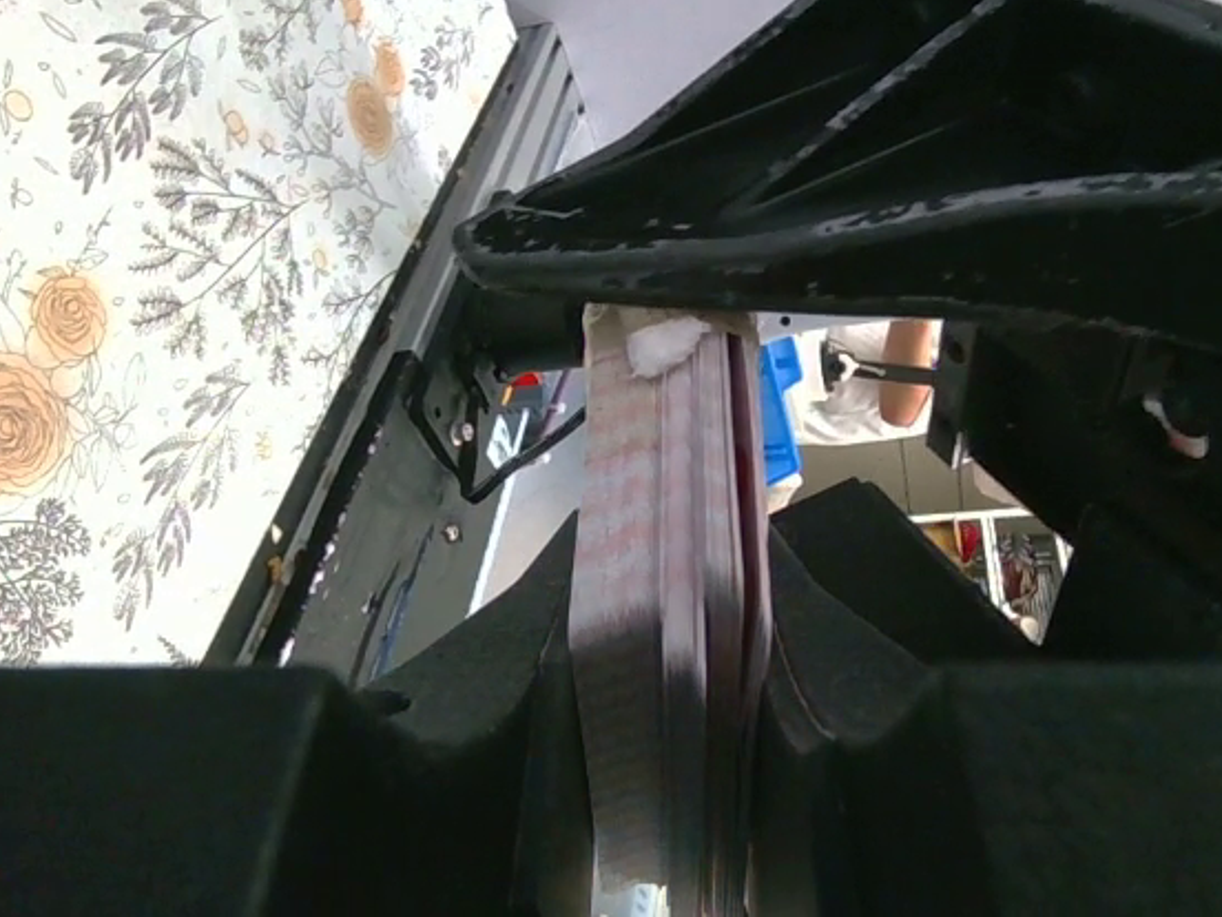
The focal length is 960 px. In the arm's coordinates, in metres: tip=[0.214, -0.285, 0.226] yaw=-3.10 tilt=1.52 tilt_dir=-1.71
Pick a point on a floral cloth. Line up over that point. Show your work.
Floral cloth: at (164, 98)
Going straight down, the gripper lands at: (674, 515)
Gap right in the picture ≈ 0.054 m, ignoring height (the point only appears left of the landing spot because of the viewpoint)
Gap up in the picture ≈ 0.208 m
Picture right, in the arm's axes = (cos(yaw), sin(yaw)) = (cos(-3.10), sin(-3.10)) = (-0.999, -0.042)
Picture up, in the arm's axes = (-sin(yaw), cos(yaw)) = (0.042, -0.999)
Move = gap right × picture right + gap up × picture up = 0.054 × (-0.999, -0.042) + 0.208 × (0.042, -0.999) = (-0.045, -0.210) m
Target = tip + move = (0.214, -0.285) + (-0.045, -0.210) = (0.169, -0.495) m
Length of the move = √((-0.045)² + (-0.210)²) = 0.215 m
Lined up before moving (within 0.02 m)? 0.215 ≥ 0.02, so no
